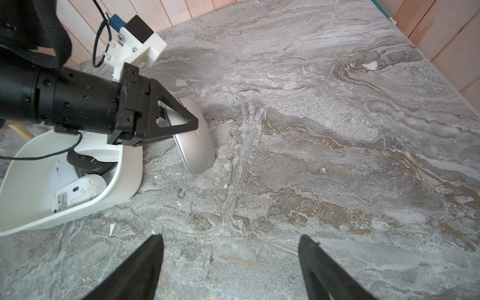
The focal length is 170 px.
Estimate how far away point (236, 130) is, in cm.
30.1
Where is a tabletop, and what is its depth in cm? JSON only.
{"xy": [324, 124], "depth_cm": 26.6}
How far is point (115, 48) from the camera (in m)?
0.215
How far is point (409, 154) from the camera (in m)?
0.223
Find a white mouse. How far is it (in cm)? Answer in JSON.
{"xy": [78, 192], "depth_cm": 28.7}
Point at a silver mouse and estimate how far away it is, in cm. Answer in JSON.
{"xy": [195, 149], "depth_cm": 25.3}
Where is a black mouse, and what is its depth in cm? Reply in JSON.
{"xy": [91, 162], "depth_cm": 31.7}
